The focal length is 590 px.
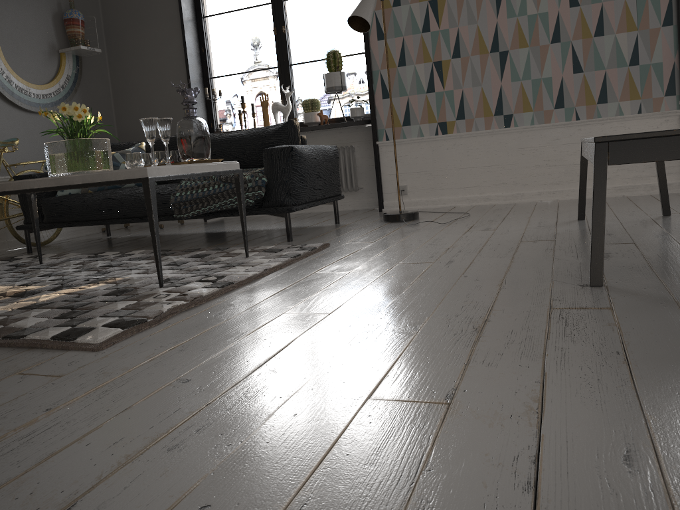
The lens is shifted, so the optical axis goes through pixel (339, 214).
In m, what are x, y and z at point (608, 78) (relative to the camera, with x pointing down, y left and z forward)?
(-1.01, -1.99, 4.35)

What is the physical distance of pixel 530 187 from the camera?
4633 millimetres

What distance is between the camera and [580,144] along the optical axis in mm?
4471

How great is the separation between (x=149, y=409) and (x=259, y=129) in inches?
129

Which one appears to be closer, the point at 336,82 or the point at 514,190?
the point at 514,190

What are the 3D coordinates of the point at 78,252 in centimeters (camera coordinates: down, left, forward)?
(26, 182, 410)

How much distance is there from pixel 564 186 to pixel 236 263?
2870 millimetres

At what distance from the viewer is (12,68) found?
490 cm

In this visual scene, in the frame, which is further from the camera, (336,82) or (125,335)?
(336,82)

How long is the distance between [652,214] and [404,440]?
9.49ft

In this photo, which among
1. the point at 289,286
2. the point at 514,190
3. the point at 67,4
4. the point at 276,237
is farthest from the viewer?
the point at 67,4

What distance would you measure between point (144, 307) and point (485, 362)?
124cm

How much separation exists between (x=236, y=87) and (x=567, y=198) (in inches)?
1485

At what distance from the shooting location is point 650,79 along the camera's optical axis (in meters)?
4.26

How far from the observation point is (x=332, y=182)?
4.07 meters

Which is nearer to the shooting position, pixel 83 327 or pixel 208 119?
pixel 83 327

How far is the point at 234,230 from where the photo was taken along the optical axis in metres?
4.59

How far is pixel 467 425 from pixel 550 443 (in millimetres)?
138

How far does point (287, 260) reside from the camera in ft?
9.12

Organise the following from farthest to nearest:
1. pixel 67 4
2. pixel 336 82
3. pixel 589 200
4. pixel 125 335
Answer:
pixel 67 4
pixel 336 82
pixel 589 200
pixel 125 335

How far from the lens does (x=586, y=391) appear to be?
1066 mm

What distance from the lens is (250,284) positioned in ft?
7.76

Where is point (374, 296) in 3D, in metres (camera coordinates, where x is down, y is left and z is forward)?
(0.27, -0.11, 1.96)
